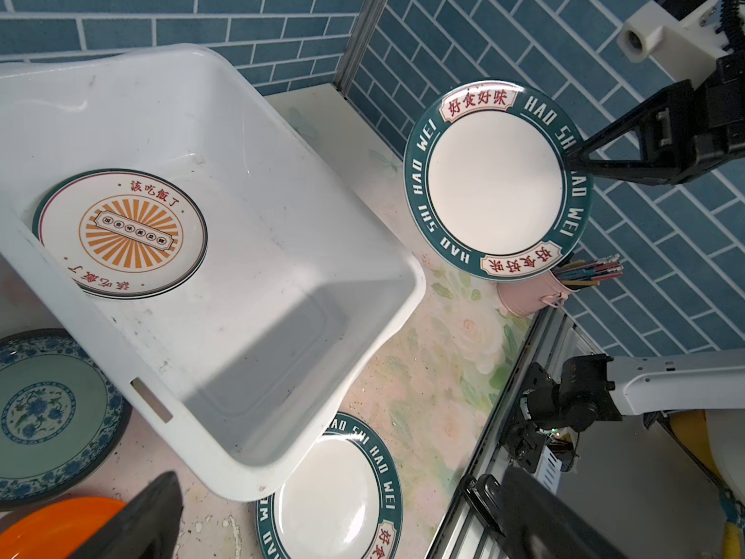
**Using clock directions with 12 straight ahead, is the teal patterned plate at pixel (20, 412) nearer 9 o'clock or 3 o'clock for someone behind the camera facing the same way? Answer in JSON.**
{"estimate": "9 o'clock"}

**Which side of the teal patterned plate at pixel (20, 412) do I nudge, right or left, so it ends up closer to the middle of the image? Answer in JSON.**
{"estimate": "left"}

